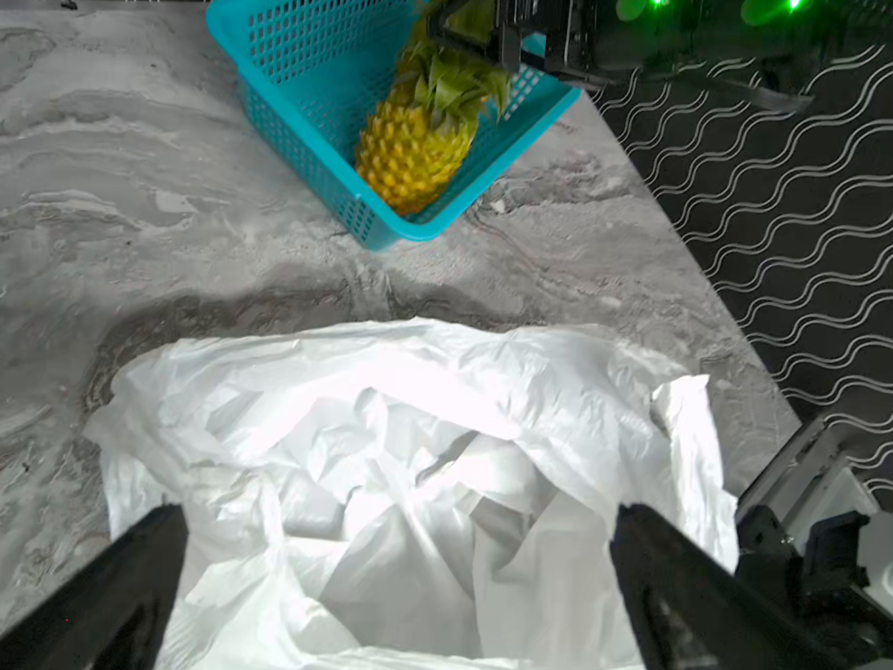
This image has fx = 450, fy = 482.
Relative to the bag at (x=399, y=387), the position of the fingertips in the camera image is lower.
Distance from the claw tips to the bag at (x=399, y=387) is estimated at 23.3 cm.
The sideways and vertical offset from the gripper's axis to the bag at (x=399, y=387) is 0.5 cm left and 12.4 cm down.
